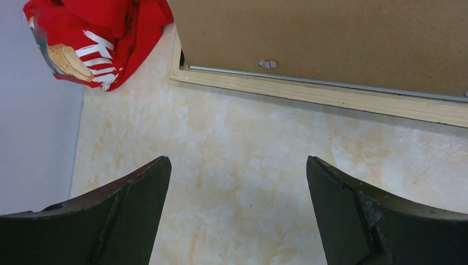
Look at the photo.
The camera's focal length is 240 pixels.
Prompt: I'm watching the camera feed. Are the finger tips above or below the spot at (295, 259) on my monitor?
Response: Above

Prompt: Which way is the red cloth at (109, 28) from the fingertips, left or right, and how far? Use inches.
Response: 7.1 inches left

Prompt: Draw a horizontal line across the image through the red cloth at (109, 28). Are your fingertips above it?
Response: No

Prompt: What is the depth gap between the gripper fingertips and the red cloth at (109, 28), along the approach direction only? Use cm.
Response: Around 24.0 centimeters

